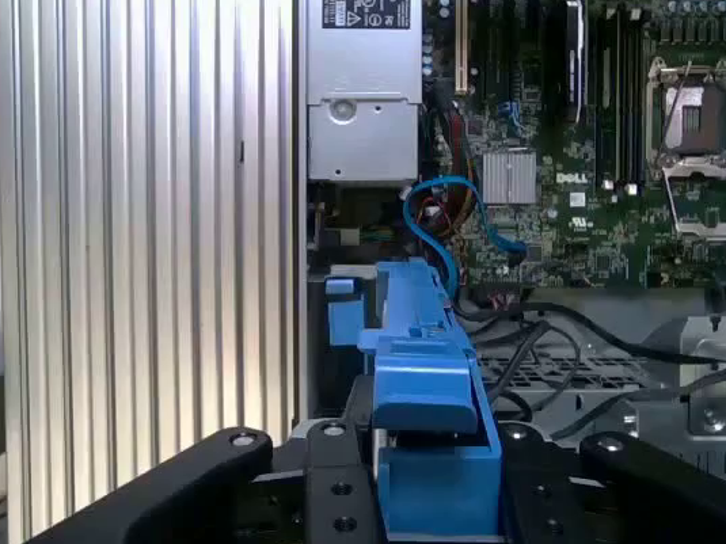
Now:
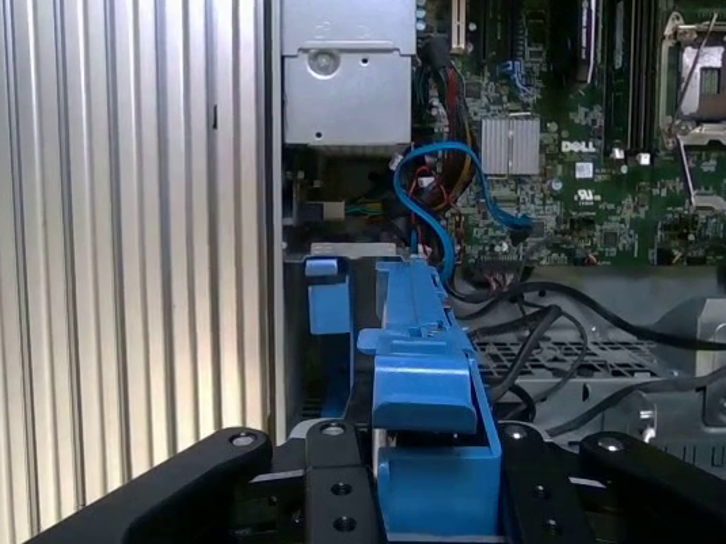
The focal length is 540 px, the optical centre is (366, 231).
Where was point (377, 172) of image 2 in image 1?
[389, 203]
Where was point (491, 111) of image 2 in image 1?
[492, 146]
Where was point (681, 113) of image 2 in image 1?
[666, 147]
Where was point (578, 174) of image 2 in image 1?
[572, 203]
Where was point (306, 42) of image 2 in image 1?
[327, 93]
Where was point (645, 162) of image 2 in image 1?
[633, 192]
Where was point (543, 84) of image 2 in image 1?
[539, 122]
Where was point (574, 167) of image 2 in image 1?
[568, 197]
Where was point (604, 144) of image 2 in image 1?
[596, 176]
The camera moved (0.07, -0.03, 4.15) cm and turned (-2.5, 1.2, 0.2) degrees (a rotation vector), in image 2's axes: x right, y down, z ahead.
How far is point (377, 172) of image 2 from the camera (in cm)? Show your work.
Same point in image 1: (389, 203)
Lens distortion: small
Corrected for the turn = (389, 203) rotated by (2.5, -1.2, -0.2) degrees = (378, 179)
Parallax in y = 179 - 172 = 7 px, too small to triangulate
Estimated depth ≈ 40.6 cm
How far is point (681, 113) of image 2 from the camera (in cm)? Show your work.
Same point in image 1: (666, 147)
Lens distortion: small
Corrected for the turn = (666, 147) rotated by (2.5, -1.2, -0.2) degrees = (653, 123)
Parallax in x = 653 - 681 = -28 px
Pixels from centre = 653 - 366 = 287 px
Depth = (focal length * move right - pixels from centre * move ahead) / parallax = (540 * 0.07 - 287 * 4.15) / (-28) = (37.8 - 1191.05) / (-28) = -1153.25 / (-28) = 41.2 cm
